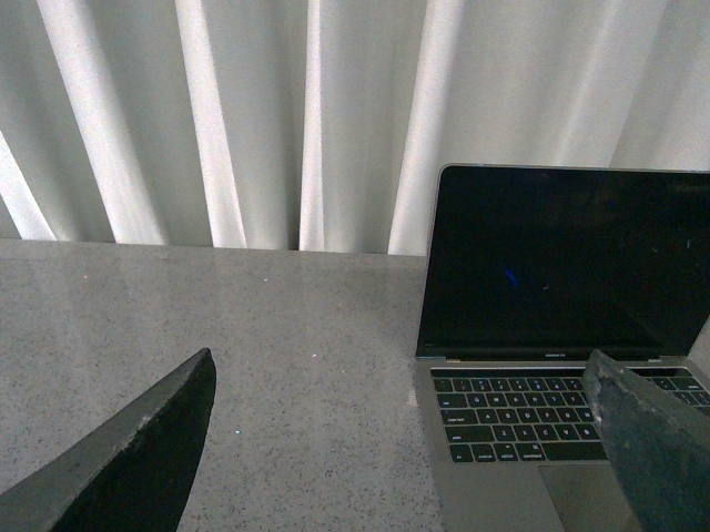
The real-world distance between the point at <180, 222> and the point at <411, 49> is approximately forty centimetres.
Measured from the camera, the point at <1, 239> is sixty-four centimetres away.
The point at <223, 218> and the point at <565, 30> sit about forty-nine centimetres from each other.
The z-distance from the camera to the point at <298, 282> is fifty-eight centimetres.
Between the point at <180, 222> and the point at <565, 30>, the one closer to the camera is the point at <565, 30>.
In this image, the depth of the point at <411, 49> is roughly fifty-three centimetres.
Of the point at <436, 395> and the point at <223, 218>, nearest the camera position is the point at <436, 395>.
